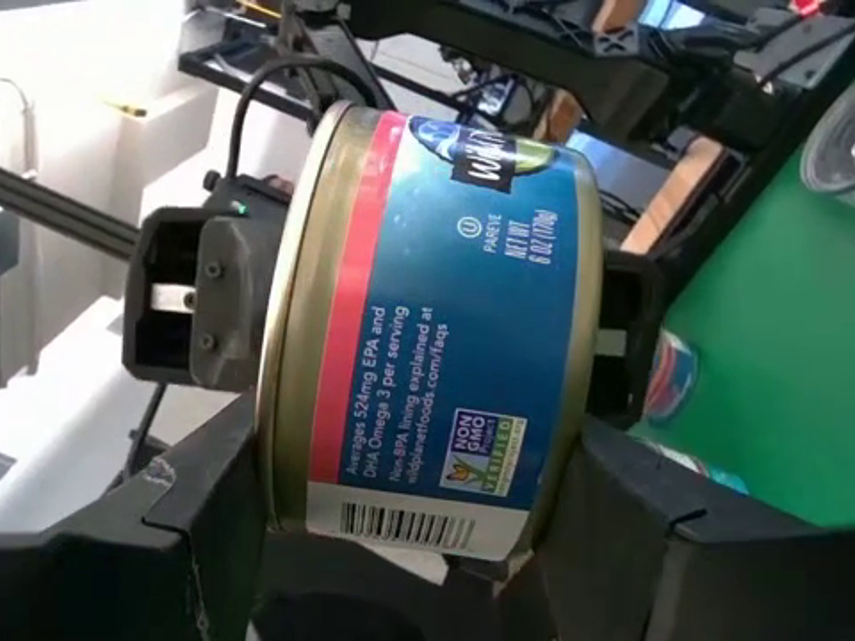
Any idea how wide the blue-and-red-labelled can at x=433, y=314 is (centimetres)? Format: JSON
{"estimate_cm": 4.3}

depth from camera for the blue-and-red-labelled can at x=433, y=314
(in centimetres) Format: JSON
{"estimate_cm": 7.5}

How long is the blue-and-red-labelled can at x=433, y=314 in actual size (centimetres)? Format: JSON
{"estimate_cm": 6.5}

